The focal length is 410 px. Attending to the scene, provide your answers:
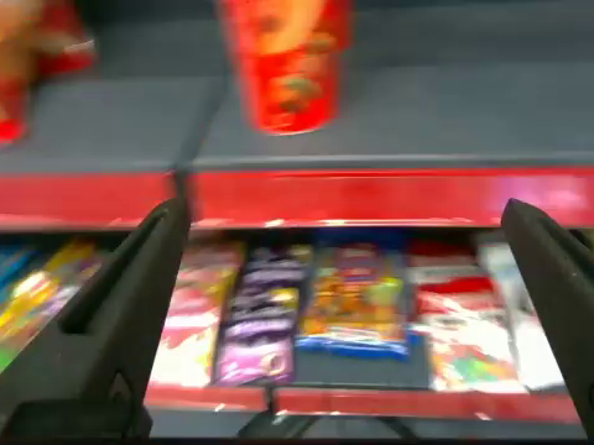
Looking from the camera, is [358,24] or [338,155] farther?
[358,24]

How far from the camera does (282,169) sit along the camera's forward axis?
0.283 meters

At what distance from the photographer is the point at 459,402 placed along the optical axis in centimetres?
55.0

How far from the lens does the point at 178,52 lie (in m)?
0.439

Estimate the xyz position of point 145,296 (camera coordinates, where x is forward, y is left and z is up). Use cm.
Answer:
(9.6, 3.5, -1.7)

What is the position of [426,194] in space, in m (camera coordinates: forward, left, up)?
(0.268, -0.087, 0.018)

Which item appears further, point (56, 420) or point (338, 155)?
point (338, 155)

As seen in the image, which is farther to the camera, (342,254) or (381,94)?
(342,254)

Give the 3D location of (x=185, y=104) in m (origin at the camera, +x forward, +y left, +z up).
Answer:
(0.360, 0.097, 0.102)

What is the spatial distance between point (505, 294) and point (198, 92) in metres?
0.513

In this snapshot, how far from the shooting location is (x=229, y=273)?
0.694m

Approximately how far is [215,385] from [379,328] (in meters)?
0.252

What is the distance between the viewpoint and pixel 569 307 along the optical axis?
0.290 feet

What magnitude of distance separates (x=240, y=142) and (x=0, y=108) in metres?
0.213

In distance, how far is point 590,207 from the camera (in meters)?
0.256

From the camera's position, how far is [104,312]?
0.086 meters

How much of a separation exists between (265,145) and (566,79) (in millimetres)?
257

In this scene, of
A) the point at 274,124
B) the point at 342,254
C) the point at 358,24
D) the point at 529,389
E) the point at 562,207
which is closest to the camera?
the point at 562,207

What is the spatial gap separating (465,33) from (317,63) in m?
0.219

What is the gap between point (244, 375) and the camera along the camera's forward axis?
0.587 m

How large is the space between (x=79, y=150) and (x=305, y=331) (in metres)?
0.397

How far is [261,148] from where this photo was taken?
0.977 ft

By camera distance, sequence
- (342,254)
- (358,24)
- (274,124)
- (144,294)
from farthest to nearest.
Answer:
(342,254), (358,24), (274,124), (144,294)
